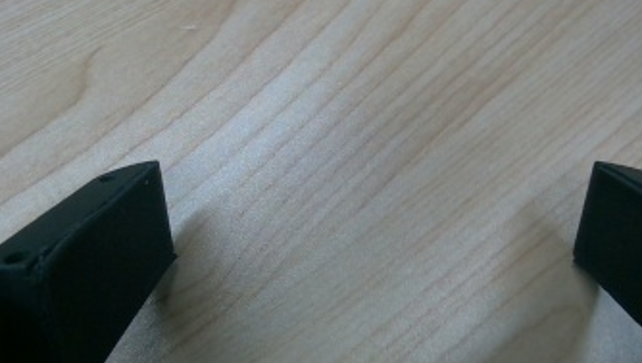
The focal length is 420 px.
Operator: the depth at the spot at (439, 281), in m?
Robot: 0.093 metres
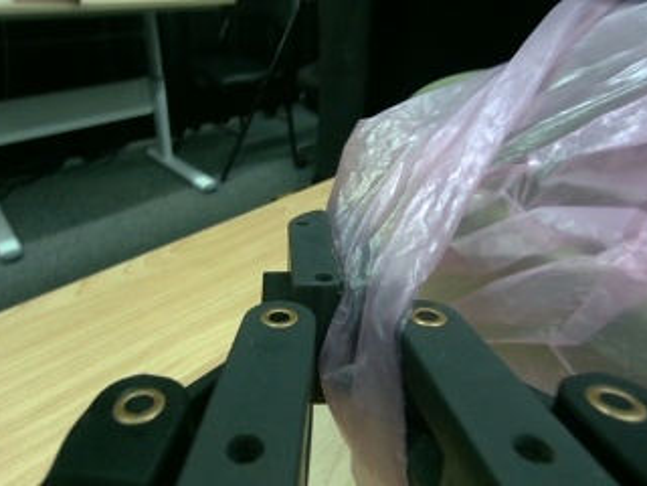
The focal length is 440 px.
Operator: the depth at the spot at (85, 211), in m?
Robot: 1.620 metres
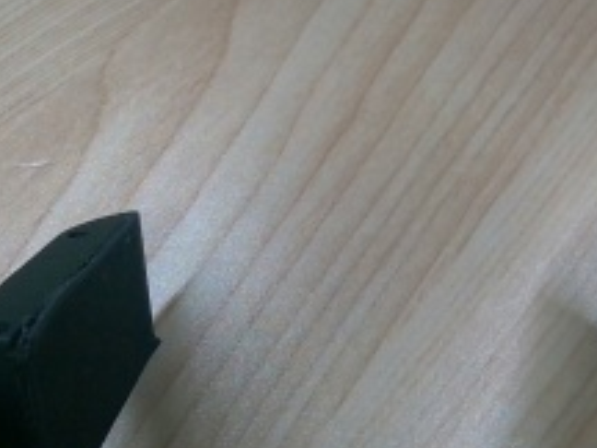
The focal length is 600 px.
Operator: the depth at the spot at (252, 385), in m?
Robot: 0.098 metres
